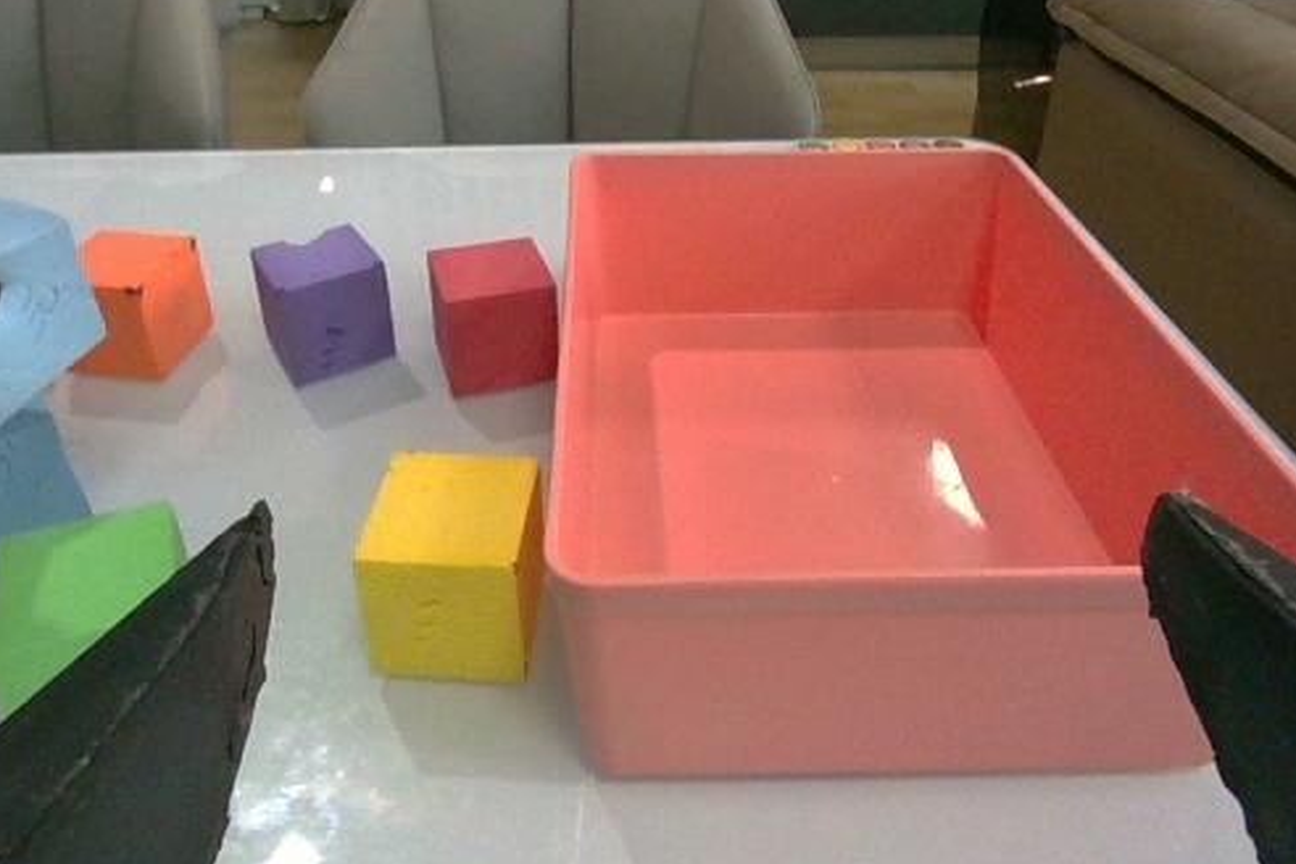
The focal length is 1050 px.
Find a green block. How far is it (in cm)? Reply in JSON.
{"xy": [61, 583], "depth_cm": 36.5}
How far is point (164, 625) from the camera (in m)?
0.082
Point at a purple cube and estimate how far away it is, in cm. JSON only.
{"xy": [325, 296], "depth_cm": 56.1}
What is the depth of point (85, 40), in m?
1.050
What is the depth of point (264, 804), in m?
0.364
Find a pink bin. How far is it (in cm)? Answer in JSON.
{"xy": [875, 414], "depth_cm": 54.3}
